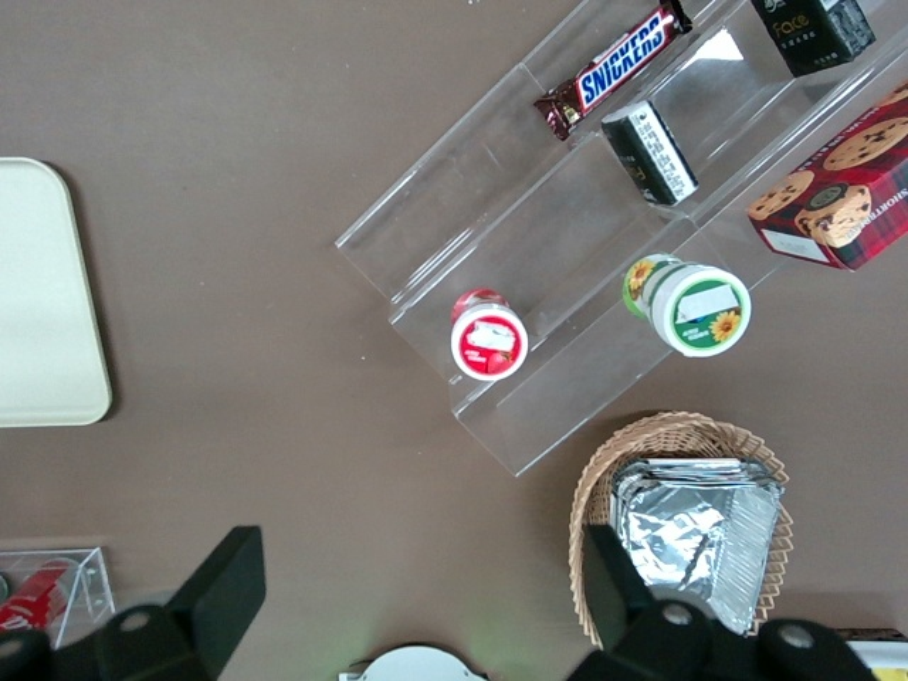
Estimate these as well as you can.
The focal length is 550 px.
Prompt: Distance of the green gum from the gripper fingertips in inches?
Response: 9.3

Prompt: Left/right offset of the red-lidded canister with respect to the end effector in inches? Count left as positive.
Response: -1.2

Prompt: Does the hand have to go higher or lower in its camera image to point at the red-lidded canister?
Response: up

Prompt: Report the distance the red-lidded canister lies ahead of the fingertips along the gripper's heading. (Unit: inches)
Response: 9.4

